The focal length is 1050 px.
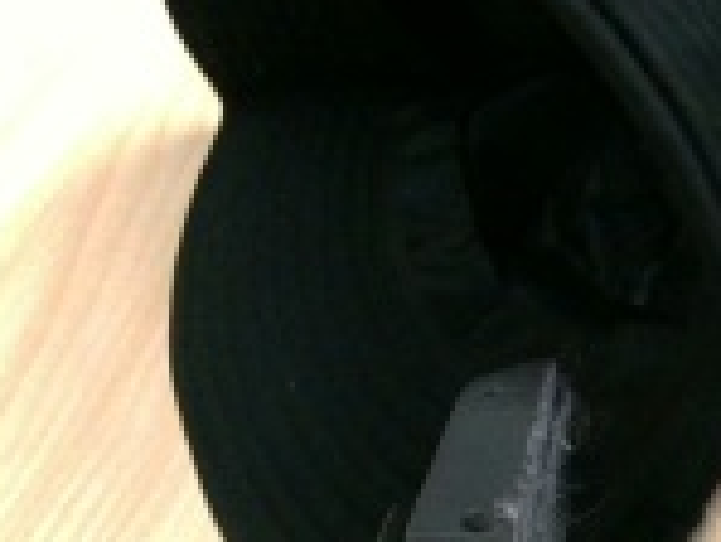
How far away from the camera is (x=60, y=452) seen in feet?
1.036

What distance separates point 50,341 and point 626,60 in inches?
10.30

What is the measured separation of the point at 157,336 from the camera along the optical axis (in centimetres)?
33.9

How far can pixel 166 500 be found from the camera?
297 mm

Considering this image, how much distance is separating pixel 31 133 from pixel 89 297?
92mm

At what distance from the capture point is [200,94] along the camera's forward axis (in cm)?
42.0

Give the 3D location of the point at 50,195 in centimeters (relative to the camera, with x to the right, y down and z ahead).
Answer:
(-10.1, -2.4, 39.4)

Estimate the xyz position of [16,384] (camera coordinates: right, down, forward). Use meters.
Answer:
(-0.097, 0.034, 0.336)

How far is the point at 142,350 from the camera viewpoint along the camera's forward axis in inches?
13.22

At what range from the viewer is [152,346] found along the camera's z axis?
33.7cm

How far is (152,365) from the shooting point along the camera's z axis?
0.332 metres

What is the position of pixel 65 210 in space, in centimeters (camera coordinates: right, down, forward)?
(-9.5, -1.9, 38.7)

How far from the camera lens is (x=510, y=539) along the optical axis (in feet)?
0.242

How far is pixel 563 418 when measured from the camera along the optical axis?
0.333 ft
